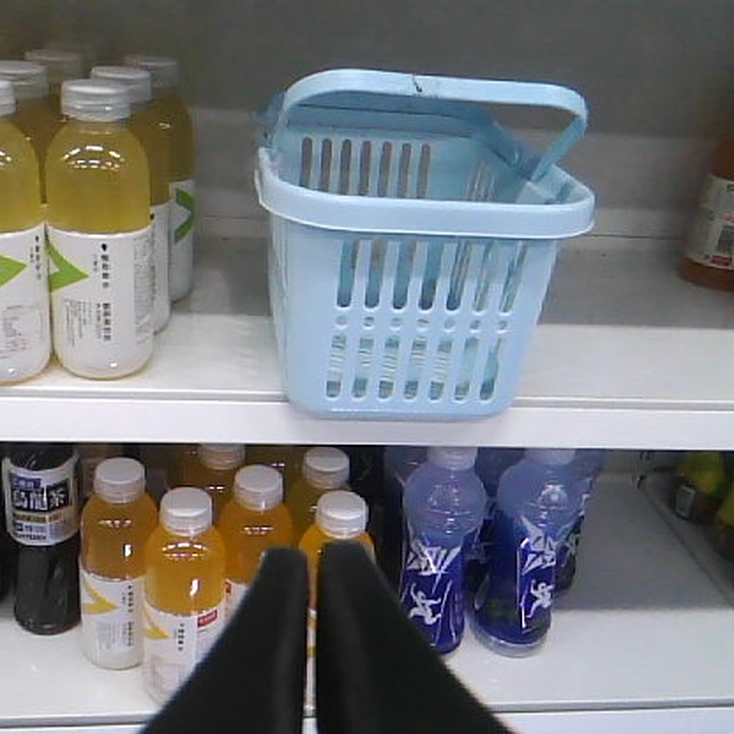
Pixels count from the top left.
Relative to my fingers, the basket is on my right.
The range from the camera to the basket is 0.472 meters.
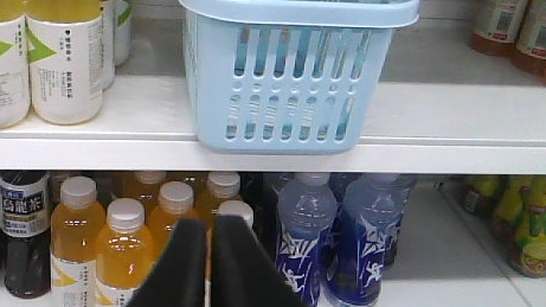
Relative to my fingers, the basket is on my right.
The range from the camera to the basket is 0.440 meters.
